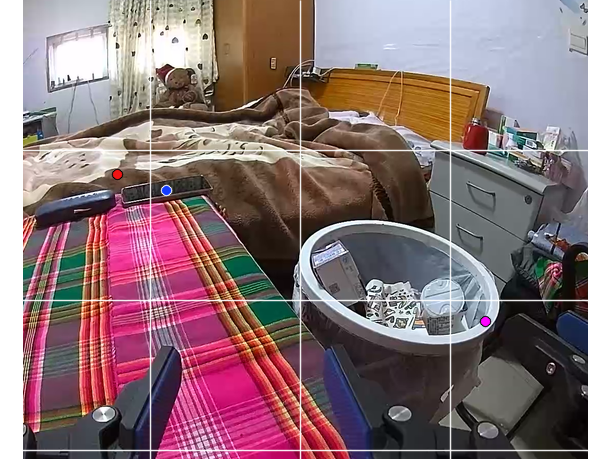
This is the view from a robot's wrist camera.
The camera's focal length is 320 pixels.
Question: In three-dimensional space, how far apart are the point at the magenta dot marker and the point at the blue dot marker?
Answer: Roughly 50.0 centimeters

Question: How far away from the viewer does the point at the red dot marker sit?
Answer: Roughly 64.1 centimeters

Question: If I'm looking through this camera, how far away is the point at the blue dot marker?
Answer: Roughly 50.1 centimeters

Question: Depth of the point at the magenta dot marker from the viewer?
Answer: Roughly 26.5 centimeters

